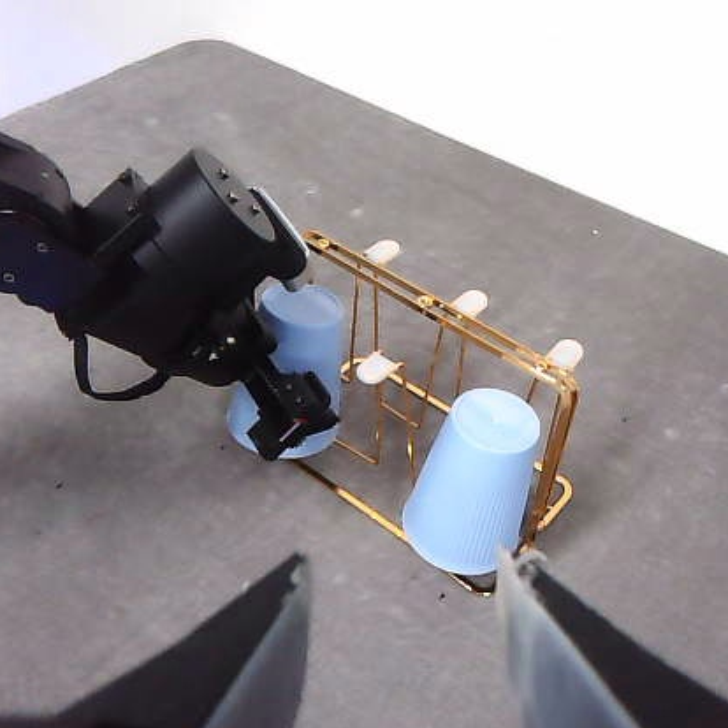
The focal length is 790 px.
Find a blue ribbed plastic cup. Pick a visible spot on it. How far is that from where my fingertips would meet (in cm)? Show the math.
Where the fingertips would meet: pixel (419, 572), depth: about 13.4 cm
Blue ribbed plastic cup: pixel (463, 514), depth: about 48.7 cm
Ahead = object depth - fingertip depth = 48.7 - 13.4 = 35.3 cm
Right of the fingertips: about 2.7 cm
Down from the fingertips: about 3.2 cm
Straight-line distance = sqrt(ahead^2 + right^2 + down^2) = sqrt(35.3^2 + 2.7^2 + 3.2^2) = 35.5 cm
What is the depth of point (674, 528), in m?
0.608
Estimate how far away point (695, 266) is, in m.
0.821
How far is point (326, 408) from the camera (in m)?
0.510
